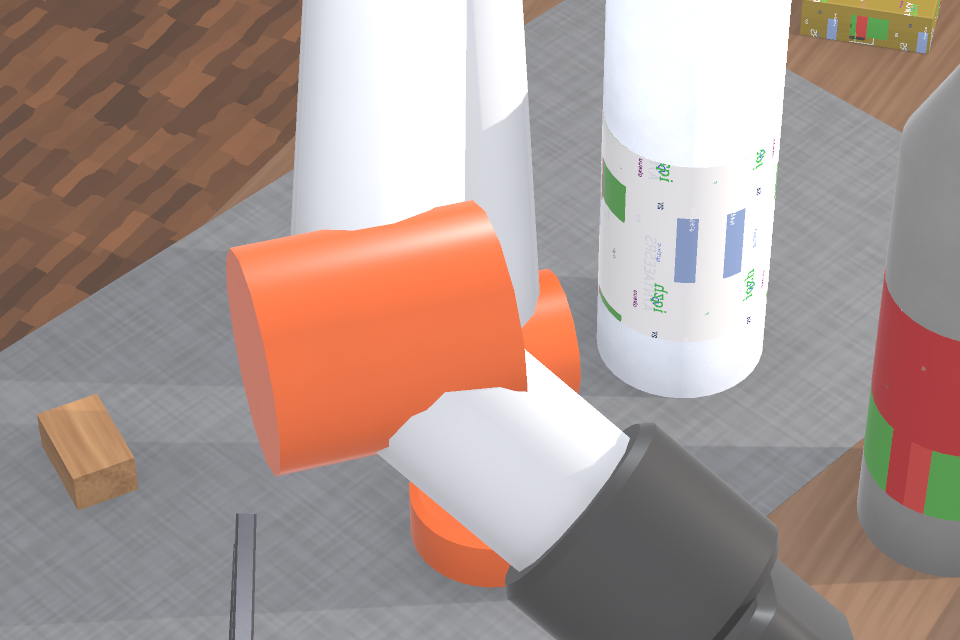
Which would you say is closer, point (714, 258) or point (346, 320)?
point (346, 320)

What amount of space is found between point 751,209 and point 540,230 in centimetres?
19.9

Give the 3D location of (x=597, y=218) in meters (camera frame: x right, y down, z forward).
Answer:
(0.065, -0.056, 1.550)

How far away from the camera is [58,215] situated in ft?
8.647

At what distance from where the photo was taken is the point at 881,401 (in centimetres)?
131.3

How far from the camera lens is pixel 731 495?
0.747 m

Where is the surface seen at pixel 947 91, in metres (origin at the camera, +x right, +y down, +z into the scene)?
(0.202, -0.099, 1.206)

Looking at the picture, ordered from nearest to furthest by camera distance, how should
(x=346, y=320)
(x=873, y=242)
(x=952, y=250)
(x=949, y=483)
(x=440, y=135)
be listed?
1. (x=346, y=320)
2. (x=440, y=135)
3. (x=952, y=250)
4. (x=949, y=483)
5. (x=873, y=242)

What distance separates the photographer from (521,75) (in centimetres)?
120.7

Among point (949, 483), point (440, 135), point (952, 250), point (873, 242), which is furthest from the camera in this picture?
point (873, 242)

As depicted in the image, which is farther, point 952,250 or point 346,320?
point 952,250

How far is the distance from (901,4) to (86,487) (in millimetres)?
584

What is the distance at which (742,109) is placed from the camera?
52.04 inches

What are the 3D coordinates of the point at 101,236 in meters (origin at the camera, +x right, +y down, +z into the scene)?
(-0.355, -0.078, 2.613)

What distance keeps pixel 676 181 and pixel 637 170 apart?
2.1 centimetres

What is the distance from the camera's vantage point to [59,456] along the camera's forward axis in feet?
4.556

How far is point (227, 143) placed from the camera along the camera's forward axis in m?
2.713

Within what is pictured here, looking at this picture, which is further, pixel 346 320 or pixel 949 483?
pixel 949 483

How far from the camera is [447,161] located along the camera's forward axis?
2.509 ft

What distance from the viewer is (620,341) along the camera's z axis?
4.720 ft

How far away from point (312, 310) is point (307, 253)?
0.019 meters

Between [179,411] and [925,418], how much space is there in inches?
15.42

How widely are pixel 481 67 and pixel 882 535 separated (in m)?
0.335
